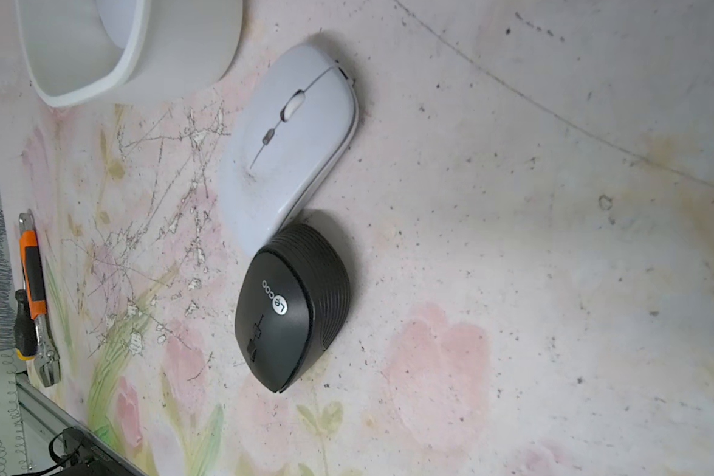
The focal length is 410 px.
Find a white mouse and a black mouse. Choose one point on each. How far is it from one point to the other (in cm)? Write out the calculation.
White mouse: at (299, 117), depth ≈ 19.0 cm
Black mouse: at (295, 289), depth ≈ 19.9 cm
Gap across the image ≈ 7.5 cm
Depth gap = 19.9 - 19.0 = 0.9 cm
Total distance = sqrt(gap across the image^2 + depth gap^2) = sqrt(7.5^2 + 0.9^2) = 7.6 cm
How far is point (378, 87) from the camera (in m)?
0.19
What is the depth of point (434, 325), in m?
0.19
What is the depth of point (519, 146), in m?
0.16
